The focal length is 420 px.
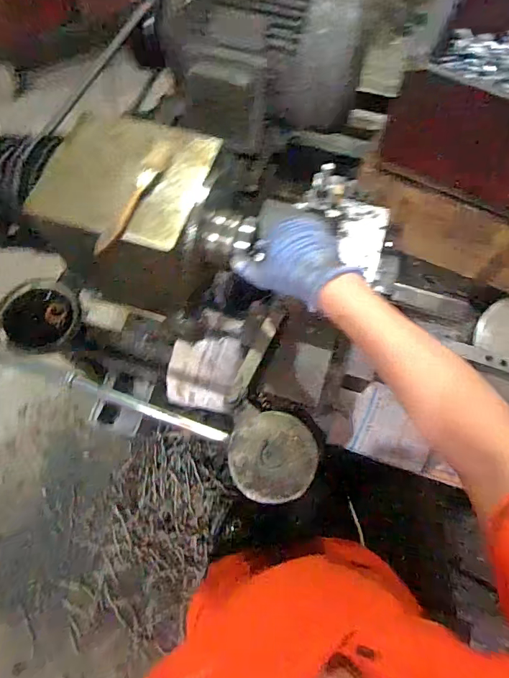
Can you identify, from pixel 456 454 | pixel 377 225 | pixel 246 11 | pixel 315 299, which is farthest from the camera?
pixel 246 11

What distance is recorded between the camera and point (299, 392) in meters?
0.52

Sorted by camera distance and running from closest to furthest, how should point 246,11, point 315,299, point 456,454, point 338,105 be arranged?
point 456,454
point 315,299
point 246,11
point 338,105

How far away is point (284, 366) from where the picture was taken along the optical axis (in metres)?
0.53

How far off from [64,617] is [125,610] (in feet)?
0.58

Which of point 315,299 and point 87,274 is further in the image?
point 87,274

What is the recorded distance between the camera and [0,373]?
1324 mm

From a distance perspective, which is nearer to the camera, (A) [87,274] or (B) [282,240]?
(B) [282,240]

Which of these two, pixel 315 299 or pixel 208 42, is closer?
pixel 315 299

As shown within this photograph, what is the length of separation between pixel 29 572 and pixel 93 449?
37.6 cm

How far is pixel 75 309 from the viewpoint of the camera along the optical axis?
0.70 m

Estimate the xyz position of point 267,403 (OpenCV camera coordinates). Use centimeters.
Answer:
(1.6, 8.0, 52.3)

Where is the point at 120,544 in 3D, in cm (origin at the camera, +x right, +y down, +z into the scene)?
(-39.4, 60.4, 124.5)

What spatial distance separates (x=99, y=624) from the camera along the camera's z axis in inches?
46.55

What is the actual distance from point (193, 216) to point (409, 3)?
99.6 cm

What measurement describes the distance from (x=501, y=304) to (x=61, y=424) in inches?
51.46

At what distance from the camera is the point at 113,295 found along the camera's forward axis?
0.71 meters

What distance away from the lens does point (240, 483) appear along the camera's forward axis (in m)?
0.47

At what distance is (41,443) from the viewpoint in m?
1.37

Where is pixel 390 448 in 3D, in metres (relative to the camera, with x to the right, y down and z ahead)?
(0.204, 0.164, 0.633)

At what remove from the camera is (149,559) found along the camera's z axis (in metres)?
1.22

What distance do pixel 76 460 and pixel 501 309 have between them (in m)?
1.25

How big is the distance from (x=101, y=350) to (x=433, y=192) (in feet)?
1.97
